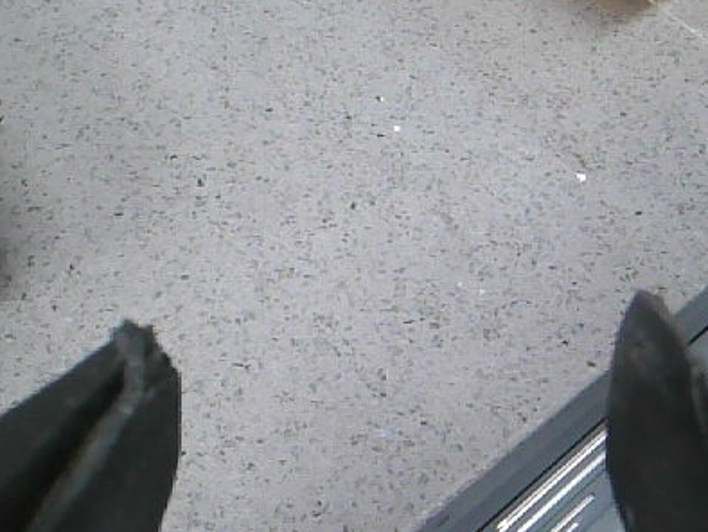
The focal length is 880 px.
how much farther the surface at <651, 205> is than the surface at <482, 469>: 2.2 inches.
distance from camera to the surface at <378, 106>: 15.0 inches.
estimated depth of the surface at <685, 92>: 15.2 inches.
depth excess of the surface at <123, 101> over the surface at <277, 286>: 2.0 inches.
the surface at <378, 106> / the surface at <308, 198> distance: 2.3 inches.
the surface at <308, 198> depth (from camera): 13.9 inches.
